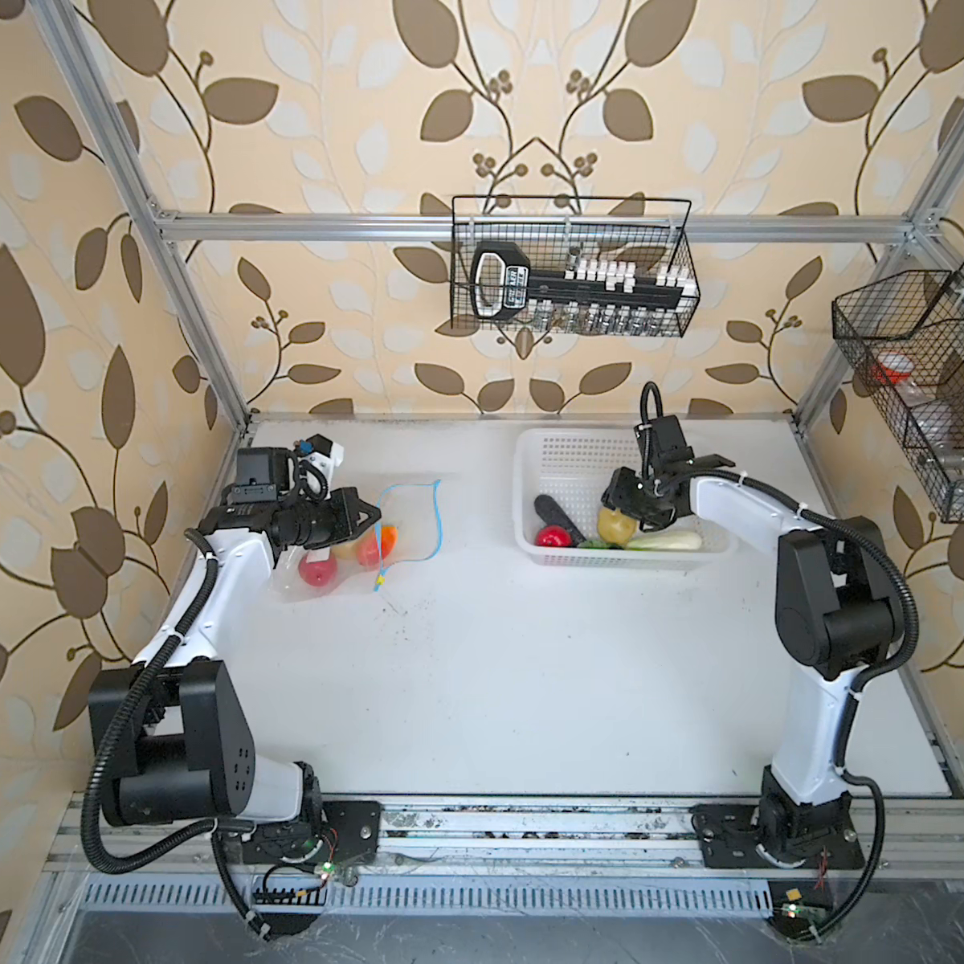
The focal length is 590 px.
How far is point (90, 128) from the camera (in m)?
0.811
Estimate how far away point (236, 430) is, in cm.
126.2
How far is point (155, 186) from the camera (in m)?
0.907
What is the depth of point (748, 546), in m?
0.638
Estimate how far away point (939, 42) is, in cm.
75.5
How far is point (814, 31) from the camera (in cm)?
74.6
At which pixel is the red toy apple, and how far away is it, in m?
(319, 573), 0.949 m
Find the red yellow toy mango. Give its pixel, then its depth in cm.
(378, 541), 84.7 cm
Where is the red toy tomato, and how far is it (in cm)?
(553, 537), 97.0 cm
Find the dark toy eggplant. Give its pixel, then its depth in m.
(551, 513), 1.026 m
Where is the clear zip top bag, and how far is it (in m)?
(409, 528), 1.070 m
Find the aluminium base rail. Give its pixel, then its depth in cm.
(425, 855), 73.9 cm
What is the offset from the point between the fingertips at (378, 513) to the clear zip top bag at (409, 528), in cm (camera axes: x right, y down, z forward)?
1.7, 4.1, 21.4
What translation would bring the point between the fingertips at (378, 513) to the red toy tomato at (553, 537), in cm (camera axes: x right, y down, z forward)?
26.7, 4.5, 11.4
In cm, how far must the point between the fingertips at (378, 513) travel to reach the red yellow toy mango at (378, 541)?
4.1
